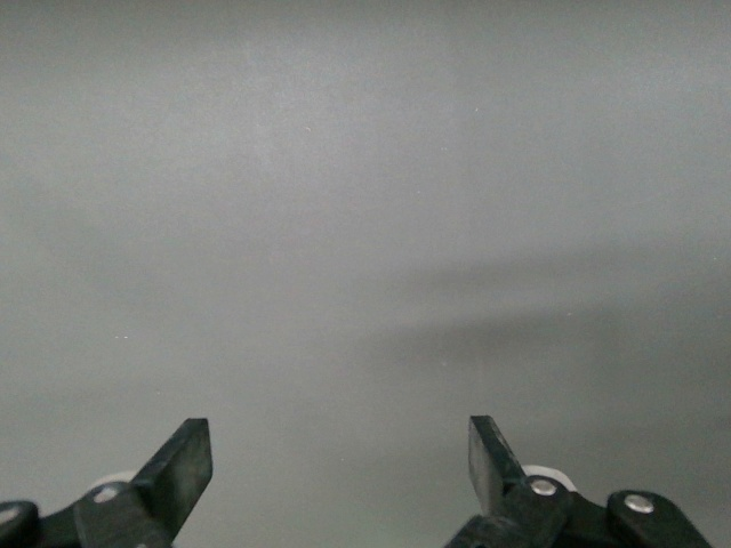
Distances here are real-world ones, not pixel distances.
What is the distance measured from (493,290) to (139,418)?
0.47m

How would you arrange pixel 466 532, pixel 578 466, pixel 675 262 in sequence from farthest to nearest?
pixel 578 466 > pixel 675 262 > pixel 466 532

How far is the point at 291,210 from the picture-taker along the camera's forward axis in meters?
0.50

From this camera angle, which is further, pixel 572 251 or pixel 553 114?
pixel 572 251

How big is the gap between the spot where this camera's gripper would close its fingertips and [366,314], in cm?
35.9

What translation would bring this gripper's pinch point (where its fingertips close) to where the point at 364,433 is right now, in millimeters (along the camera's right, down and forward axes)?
(5, 132, 392)

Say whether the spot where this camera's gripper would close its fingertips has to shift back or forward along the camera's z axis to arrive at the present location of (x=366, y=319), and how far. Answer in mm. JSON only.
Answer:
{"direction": "forward", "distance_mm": 360}

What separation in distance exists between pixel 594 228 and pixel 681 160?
11.3 centimetres

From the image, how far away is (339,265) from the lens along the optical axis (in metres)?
0.51

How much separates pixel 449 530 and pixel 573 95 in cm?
55.3

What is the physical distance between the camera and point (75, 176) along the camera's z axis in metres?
0.50

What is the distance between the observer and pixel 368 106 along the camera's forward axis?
47.2 cm

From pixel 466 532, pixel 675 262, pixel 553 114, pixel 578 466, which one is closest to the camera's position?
pixel 466 532

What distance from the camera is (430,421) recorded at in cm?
55.0

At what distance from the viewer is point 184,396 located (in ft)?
1.81

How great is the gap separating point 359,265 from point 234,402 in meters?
0.23

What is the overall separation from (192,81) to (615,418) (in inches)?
24.78

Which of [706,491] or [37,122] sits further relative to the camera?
[706,491]

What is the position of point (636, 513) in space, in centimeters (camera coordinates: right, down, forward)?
(5.7, 5.0, 9.3)

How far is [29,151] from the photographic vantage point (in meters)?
0.49

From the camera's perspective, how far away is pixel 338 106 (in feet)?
1.55

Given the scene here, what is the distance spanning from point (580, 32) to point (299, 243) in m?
0.37

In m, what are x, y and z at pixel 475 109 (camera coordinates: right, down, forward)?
(0.114, -0.181, 0.470)

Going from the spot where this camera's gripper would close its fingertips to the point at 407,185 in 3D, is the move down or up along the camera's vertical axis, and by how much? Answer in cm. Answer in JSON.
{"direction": "up", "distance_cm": 16.5}

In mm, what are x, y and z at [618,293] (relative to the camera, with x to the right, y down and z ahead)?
(289, 17, 509)

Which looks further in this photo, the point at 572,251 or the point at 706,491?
the point at 706,491

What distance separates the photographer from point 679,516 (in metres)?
0.09
